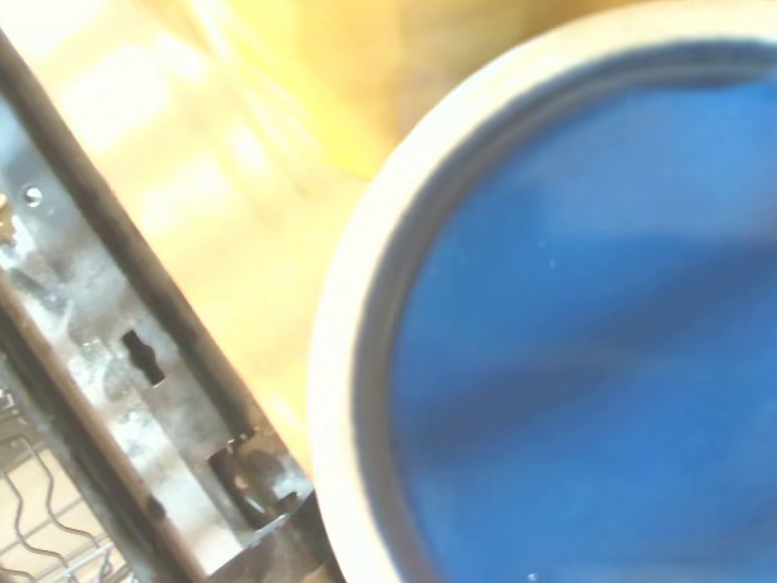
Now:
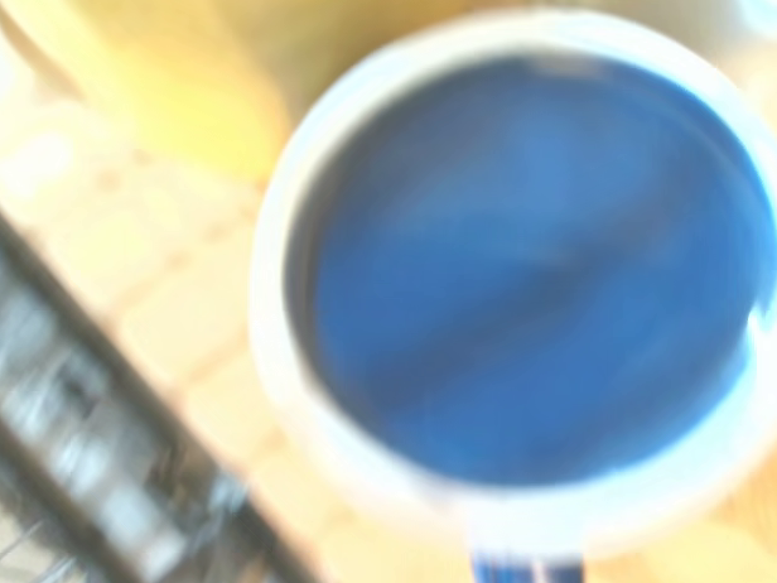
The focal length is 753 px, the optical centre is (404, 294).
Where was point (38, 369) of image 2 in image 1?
[105, 332]
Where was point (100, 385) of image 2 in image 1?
[168, 354]
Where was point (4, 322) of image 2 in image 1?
[73, 279]
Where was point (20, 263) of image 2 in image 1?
[94, 217]
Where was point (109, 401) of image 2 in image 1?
[177, 372]
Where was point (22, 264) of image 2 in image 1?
[95, 219]
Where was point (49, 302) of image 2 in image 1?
[121, 262]
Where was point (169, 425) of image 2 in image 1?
[237, 406]
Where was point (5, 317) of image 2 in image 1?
[74, 274]
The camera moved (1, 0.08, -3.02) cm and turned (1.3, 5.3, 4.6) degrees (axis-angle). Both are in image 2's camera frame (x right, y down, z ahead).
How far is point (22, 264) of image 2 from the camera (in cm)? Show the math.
In image 1: (95, 219)
Lens distortion: small
Without the rotation = (95, 219) rotated by (-1.3, -5.3, -4.6) degrees = (6, 262)
Parallax in x = 6 - 22 = -16 px
Pixels from centre = 6 - 404 = -398 px
Depth = (focal length × move right - pixels from centre × move ahead) / parallax = (753 × 1 - (-398) × (-3.02)) / (-16) = (753 - 1201.96) / (-16) = -448.96 / (-16) = 28.1 cm
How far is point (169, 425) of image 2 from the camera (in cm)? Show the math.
In image 1: (237, 406)
Lens distortion: small
Without the rotation = (237, 406) rotated by (-1.3, -5.3, -4.6) degrees = (172, 443)
Parallax in y = 443 - 425 = 18 px
Pixels from centre = 443 - 294 = 149 px
Depth = (focal length × move down - pixels from centre × move ahead) / parallax = (753 × 0.08 - 149 × (-3.02)) / 18 = (60.24 - (-449.98)) / 18 = 510.22 / 18 = 28.3 cm
